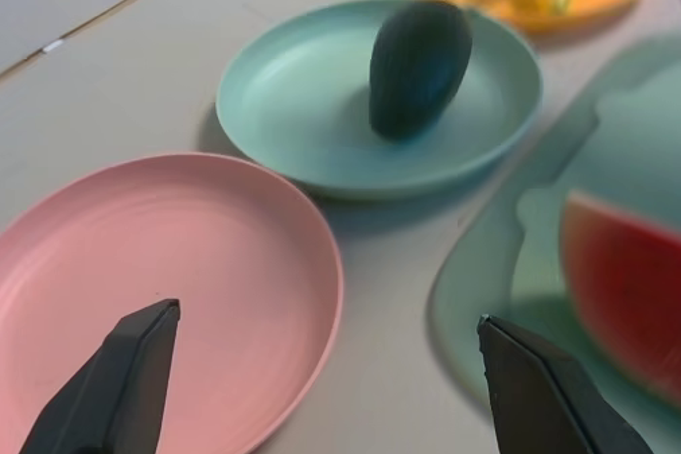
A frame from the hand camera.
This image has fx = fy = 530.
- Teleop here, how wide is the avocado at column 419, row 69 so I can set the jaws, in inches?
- Around 1.9 inches across.
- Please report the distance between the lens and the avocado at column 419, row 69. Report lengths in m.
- It's roughly 0.270 metres from the lens.
